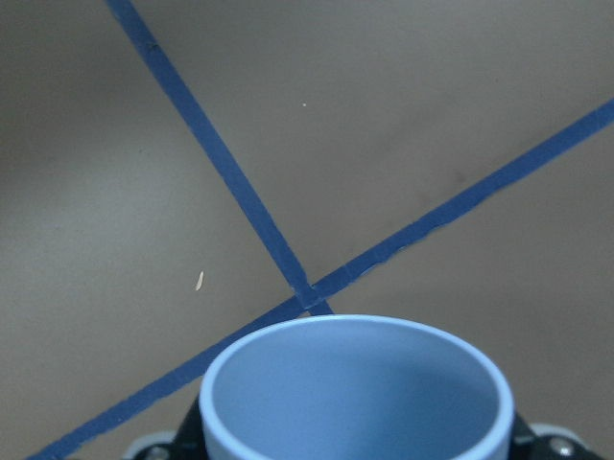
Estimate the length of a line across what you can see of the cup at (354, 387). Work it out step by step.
Real size ≈ 8.9 cm
Opposite edges: (201, 387), (508, 387)
Size in the image = 508 − 201 = 307 px
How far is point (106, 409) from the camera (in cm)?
21.5
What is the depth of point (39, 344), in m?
0.213
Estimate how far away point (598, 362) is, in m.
0.222
